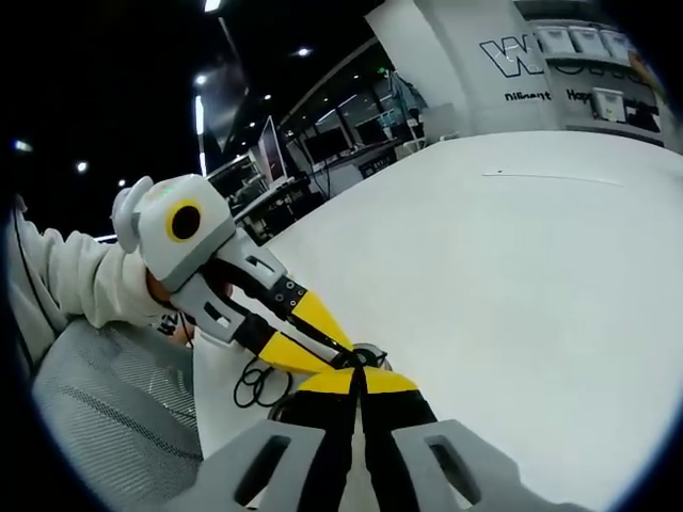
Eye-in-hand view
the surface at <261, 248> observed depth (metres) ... 0.168
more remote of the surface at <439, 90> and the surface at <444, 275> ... surface at <439, 90>
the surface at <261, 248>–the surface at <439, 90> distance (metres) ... 2.685
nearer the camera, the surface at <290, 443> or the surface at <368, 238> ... surface at <290, 443>
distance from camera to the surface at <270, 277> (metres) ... 0.154
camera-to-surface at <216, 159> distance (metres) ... 4.282
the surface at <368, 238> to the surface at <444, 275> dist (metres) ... 0.159
